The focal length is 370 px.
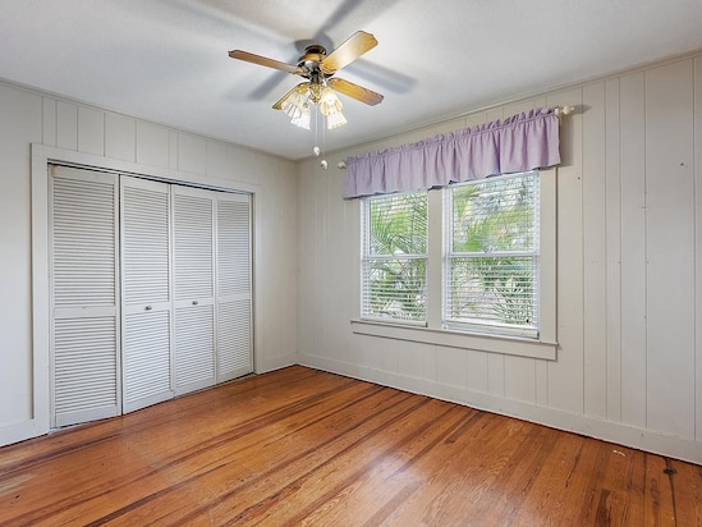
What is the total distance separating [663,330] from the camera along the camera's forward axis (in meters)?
2.37

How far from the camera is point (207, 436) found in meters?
2.65

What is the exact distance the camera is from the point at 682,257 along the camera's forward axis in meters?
2.31

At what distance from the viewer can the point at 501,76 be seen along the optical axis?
253 centimetres

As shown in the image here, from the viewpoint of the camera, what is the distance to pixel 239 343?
13.1 ft

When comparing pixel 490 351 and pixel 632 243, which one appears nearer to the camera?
pixel 632 243

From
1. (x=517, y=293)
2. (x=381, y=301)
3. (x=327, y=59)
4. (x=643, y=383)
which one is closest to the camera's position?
(x=327, y=59)

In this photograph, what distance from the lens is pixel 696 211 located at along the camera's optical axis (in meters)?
2.26

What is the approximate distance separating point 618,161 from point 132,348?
3.93 metres

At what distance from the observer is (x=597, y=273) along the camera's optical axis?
8.48ft

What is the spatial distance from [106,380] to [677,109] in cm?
445

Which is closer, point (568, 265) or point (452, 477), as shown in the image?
point (452, 477)

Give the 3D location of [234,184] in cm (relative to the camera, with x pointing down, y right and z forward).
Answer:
(-82, -121, 388)

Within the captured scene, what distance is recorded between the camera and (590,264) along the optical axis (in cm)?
261

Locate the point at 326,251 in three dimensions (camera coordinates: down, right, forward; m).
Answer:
(-0.14, -0.28, 4.21)

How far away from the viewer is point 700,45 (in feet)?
7.15

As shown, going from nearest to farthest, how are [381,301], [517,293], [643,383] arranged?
[643,383] → [517,293] → [381,301]

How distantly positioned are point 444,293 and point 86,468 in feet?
9.24

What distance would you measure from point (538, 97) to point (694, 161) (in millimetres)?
1054

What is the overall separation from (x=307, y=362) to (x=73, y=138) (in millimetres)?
3100

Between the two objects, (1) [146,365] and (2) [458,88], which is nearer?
(2) [458,88]

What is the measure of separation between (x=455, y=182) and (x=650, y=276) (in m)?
1.50

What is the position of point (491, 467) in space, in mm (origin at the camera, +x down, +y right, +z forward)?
(1217, 838, 2249)
